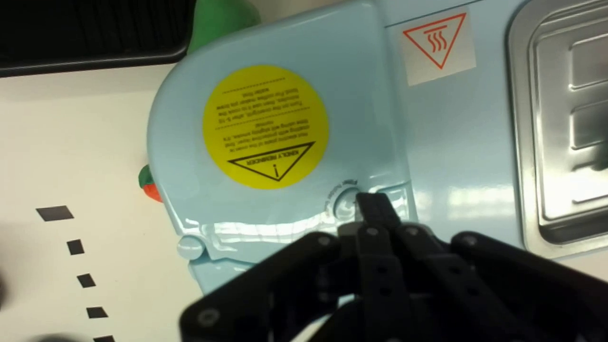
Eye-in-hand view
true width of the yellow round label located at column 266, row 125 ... 65 millimetres
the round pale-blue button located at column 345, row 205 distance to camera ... 194 millimetres
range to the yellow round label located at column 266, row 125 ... 179 millimetres
